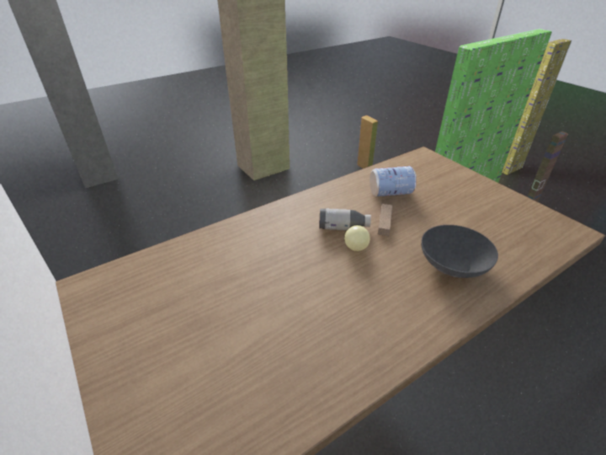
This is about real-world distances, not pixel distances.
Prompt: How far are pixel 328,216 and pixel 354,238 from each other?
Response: 9.9cm

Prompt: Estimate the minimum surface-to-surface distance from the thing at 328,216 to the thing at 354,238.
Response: 2.0cm

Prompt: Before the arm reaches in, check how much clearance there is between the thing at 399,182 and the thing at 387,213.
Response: 4.3cm

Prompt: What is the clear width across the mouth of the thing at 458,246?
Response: 15.2cm

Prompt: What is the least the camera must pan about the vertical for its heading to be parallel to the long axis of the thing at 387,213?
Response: 14°

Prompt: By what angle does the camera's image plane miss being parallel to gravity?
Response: 38°

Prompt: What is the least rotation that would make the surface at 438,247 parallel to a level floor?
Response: 35°

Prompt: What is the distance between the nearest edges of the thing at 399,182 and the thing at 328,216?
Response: 11.2cm

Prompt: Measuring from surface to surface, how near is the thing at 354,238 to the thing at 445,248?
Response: 11.1cm

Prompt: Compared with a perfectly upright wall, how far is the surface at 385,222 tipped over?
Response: 90°

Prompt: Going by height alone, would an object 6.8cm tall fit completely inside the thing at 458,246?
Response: no

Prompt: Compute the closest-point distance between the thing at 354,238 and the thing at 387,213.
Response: 4.6cm

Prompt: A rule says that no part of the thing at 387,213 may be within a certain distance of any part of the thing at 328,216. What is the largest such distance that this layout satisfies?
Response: 2.0cm

